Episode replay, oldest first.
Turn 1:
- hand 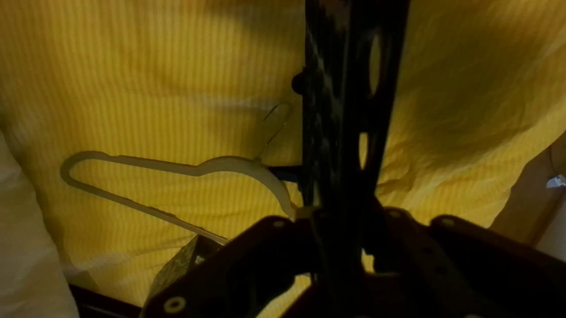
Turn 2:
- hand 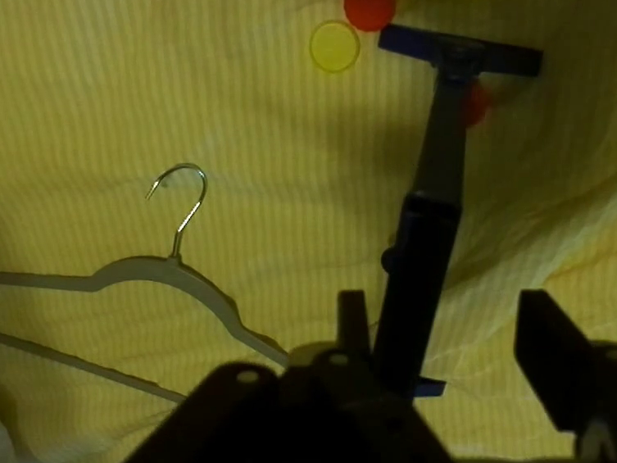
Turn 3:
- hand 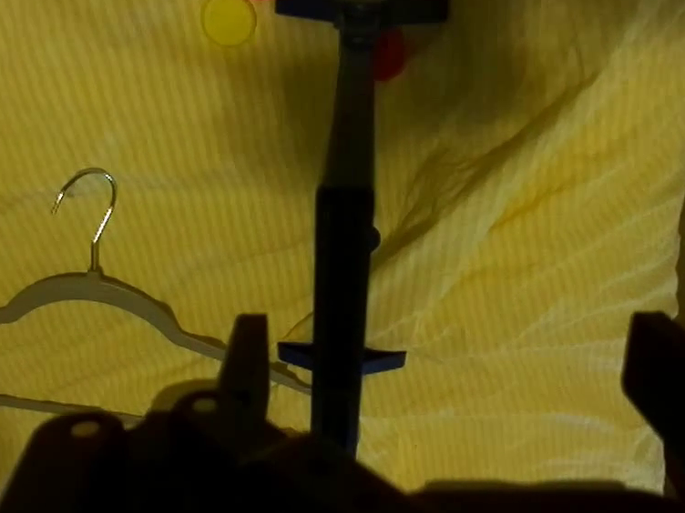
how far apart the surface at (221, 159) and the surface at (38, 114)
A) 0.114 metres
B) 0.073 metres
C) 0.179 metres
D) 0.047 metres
A
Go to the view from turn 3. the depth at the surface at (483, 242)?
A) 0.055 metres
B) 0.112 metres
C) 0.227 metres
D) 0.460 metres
D
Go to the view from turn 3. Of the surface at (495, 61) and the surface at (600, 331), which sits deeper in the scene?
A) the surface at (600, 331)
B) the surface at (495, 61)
A
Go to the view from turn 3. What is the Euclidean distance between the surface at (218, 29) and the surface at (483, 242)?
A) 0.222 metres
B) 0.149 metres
A
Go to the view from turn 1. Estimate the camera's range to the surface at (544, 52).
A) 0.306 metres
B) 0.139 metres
A
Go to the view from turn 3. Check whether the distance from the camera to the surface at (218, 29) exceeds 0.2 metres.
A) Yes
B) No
A
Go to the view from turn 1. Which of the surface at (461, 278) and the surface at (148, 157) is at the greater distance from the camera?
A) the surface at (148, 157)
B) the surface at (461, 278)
A
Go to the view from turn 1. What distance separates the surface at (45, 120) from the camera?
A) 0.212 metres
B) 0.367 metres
B
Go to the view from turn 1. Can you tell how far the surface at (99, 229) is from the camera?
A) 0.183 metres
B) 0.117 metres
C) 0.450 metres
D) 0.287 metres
C
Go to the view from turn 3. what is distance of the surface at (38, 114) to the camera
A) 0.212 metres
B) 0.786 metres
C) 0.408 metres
C
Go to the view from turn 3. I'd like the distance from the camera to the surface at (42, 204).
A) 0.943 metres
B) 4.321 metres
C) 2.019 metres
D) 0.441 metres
D
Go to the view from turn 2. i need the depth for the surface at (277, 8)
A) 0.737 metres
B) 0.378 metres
B
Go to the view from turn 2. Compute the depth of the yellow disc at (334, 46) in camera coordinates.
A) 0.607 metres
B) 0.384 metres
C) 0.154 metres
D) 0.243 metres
B
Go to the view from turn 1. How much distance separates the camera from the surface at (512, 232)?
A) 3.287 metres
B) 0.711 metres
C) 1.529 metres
C
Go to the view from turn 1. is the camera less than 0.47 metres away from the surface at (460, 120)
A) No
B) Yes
B
